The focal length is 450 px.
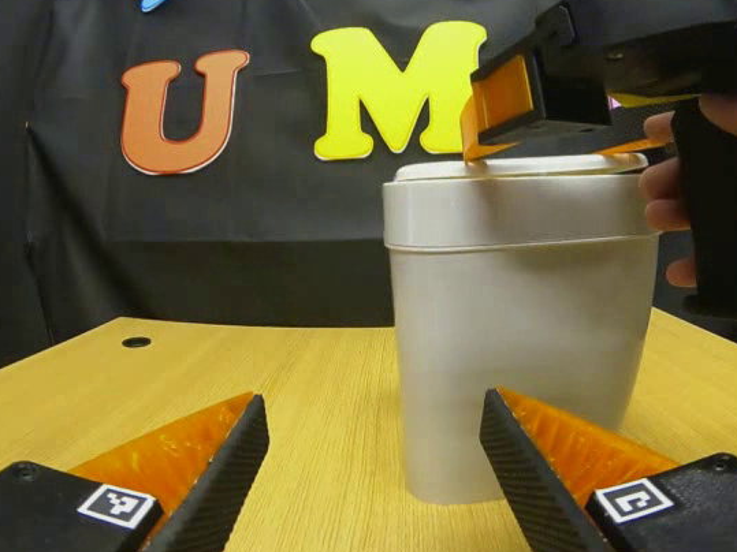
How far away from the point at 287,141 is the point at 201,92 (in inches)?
8.53

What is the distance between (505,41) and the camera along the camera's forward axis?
661 mm

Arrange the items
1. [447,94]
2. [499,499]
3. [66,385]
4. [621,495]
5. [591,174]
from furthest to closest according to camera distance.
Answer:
1. [447,94]
2. [66,385]
3. [499,499]
4. [591,174]
5. [621,495]

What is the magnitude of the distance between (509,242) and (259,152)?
0.602 meters

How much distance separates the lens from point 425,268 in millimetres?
242

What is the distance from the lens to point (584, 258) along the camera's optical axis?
229mm

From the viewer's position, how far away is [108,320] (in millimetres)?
792

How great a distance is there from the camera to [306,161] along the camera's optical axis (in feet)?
2.340

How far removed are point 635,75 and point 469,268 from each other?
147 millimetres

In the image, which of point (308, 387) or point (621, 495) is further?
point (308, 387)

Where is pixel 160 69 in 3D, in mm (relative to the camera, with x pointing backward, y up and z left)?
(-708, 454, 424)

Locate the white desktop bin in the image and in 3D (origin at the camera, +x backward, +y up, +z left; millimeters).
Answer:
(518,360), at (-250, -60, -90)

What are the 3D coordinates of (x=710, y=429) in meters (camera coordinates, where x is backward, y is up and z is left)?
(-0.300, -0.186, -0.323)

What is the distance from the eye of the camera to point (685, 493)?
64 mm

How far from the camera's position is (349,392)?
1.618ft

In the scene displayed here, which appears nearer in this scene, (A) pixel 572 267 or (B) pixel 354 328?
(A) pixel 572 267

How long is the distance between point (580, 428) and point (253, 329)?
652mm

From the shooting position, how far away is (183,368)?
0.553m

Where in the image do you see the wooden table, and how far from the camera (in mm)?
[56,401], 414 mm
